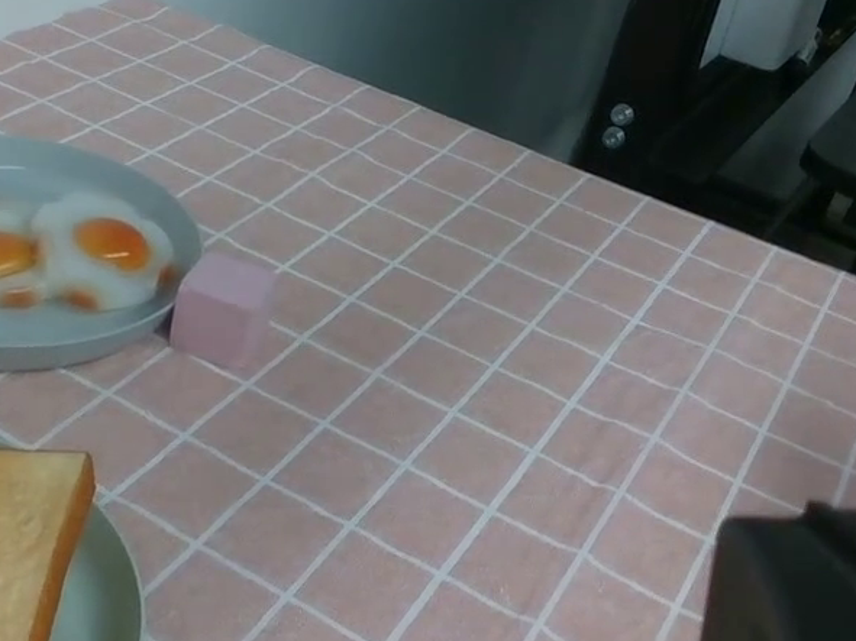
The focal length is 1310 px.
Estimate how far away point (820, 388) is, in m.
0.71
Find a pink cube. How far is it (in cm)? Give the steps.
Location: (222, 303)
Edges: (205, 359), (239, 259)
Apparent size = sqrt((239 - 205)^2 + (359 - 259)^2) = 106 px
Real size: about 5.1 cm
Depth = focal length * real size / apparent size = 1310 * 5.1 / 106 = 63.0 cm
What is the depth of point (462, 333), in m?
0.68
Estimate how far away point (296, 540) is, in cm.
51.0
